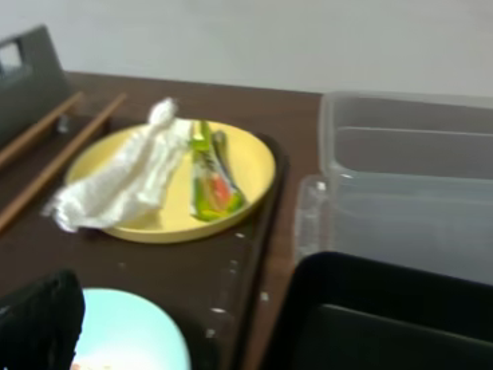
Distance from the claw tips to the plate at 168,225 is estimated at 28.4 centimetres.
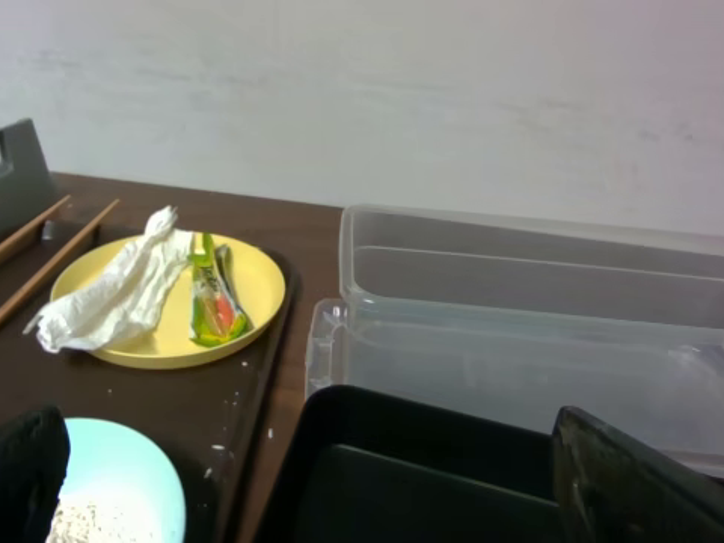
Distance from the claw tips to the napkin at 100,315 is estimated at 32.1 centimetres.
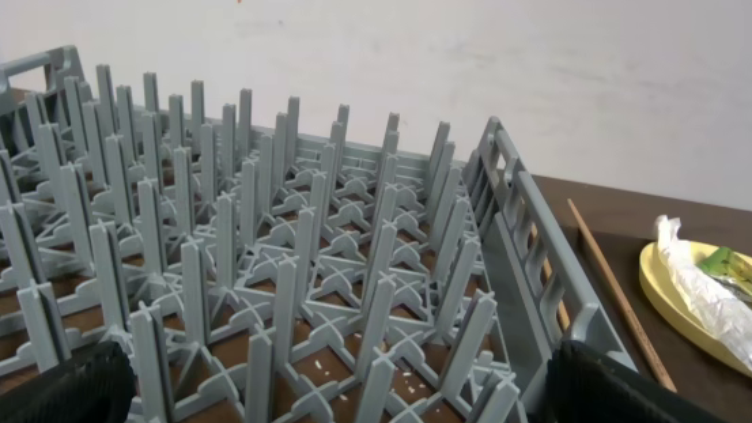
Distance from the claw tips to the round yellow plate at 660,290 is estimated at 39.5 centimetres.
